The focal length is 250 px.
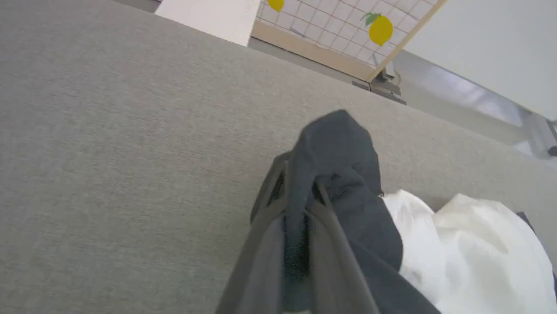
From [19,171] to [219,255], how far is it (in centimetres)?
16.5

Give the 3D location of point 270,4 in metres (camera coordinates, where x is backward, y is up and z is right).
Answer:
(-0.728, 0.456, -0.024)

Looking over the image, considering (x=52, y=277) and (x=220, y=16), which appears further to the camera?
(x=220, y=16)

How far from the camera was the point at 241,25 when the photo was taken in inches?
25.44

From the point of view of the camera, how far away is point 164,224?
196 millimetres

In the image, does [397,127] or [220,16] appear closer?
[397,127]

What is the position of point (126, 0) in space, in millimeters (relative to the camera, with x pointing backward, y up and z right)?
(-736, 475, -462)

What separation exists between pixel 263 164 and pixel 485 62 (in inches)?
48.46

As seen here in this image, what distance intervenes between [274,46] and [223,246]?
79.7 cm

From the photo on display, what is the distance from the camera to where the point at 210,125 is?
0.806 ft

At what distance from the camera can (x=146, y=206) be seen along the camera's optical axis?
199mm

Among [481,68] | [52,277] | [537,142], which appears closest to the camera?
[52,277]

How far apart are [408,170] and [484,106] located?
4.043 feet

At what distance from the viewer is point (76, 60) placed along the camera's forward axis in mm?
237

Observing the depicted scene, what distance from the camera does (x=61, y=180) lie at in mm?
190

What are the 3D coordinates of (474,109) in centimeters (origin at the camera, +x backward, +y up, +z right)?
(-112.0, 22.3, 92.4)

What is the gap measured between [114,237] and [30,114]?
13.1 centimetres

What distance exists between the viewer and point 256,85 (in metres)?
0.293

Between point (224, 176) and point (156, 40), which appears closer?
point (224, 176)

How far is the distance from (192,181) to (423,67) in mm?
1205

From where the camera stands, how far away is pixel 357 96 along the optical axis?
1.186ft

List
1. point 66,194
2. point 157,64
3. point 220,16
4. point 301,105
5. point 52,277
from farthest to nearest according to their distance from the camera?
1. point 220,16
2. point 301,105
3. point 157,64
4. point 66,194
5. point 52,277

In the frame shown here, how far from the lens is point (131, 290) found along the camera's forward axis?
174mm
